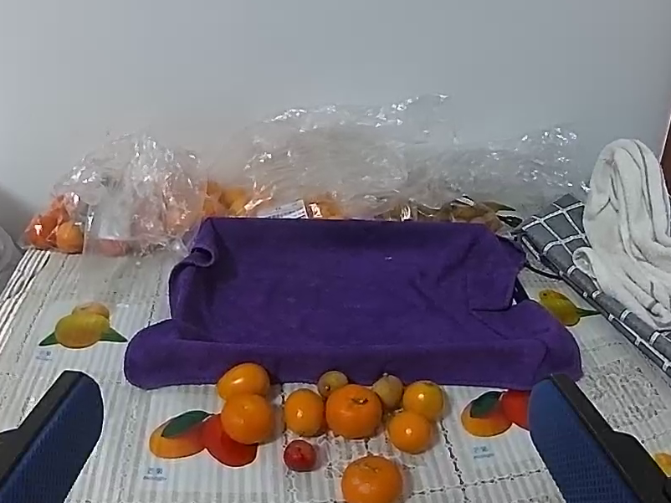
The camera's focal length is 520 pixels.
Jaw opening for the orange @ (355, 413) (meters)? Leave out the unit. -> 0.043
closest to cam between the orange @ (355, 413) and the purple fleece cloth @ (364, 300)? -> orange
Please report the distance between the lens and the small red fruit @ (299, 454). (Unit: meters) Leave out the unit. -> 0.336
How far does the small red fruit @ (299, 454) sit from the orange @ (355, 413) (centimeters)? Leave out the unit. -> 5.1
